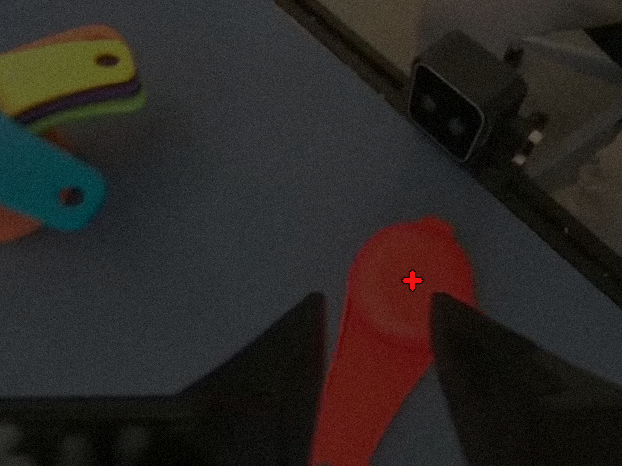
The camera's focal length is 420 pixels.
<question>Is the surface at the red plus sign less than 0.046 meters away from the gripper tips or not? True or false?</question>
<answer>false</answer>
